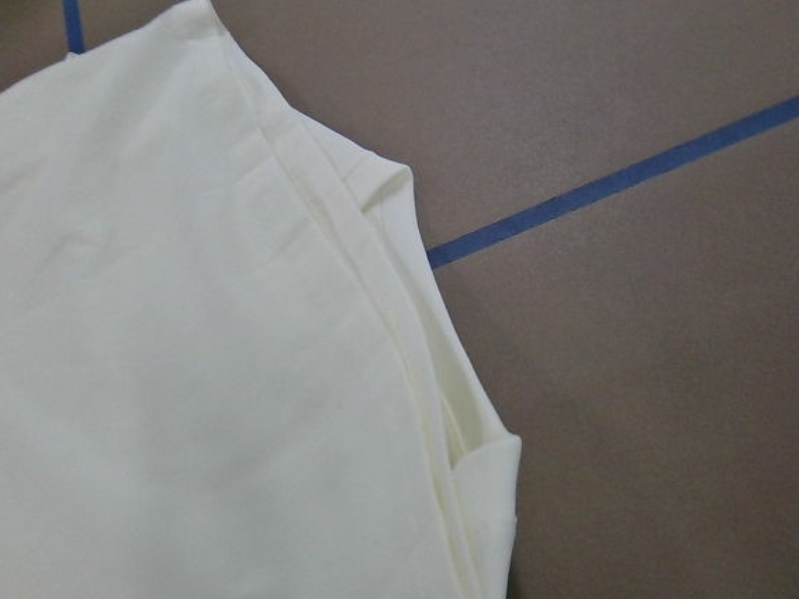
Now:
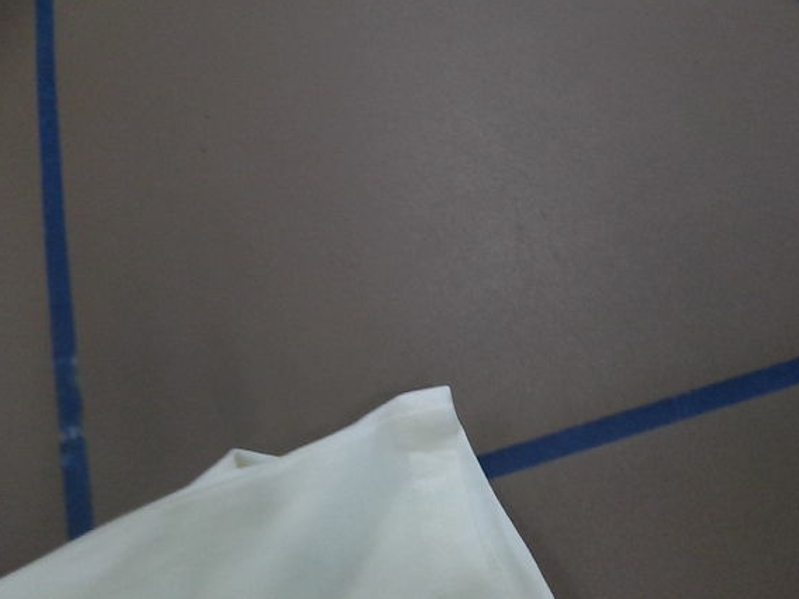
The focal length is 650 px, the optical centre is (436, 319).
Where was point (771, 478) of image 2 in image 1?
[703, 223]
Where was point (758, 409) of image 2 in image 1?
[691, 172]
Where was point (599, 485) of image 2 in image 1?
[551, 249]
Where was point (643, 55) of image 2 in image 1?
out of view
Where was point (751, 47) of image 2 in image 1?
out of view
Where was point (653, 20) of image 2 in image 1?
out of view
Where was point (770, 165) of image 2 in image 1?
out of view
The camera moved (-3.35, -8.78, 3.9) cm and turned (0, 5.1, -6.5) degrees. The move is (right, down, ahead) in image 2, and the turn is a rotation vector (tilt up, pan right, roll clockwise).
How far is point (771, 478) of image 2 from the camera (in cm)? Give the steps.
Match in image 1: (703, 223)
Lens distortion: small
With the camera's turn undone = (703, 223) rotated by (0, -5.1, 6.5) degrees = (646, 253)
Shift in y = 253 − 478 = -225 px
Pixels from centre = 253 − 319 = -66 px
Depth = (focal length × move down − pixels from centre × move ahead) ÷ shift = (650 × (-8.78) − (-66) × 3.9) ÷ (-225) = (-5707 − (-257.4)) ÷ (-225) = -5449.6 ÷ (-225) = 24.2 cm
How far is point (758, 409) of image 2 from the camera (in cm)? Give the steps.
Match in image 1: (691, 172)
Lens distortion: small
With the camera's turn undone = (691, 172) rotated by (0, -5.1, 6.5) degrees = (641, 202)
Shift in y = 202 − 409 = -207 px
Pixels from centre = 202 − 319 = -117 px
Depth = (focal length × move down − pixels from centre × move ahead) ÷ shift = (650 × (-8.78) − (-117) × 3.9) ÷ (-207) = (-5707 − (-456.3)) ÷ (-207) = -5250.7 ÷ (-207) = 25.4 cm
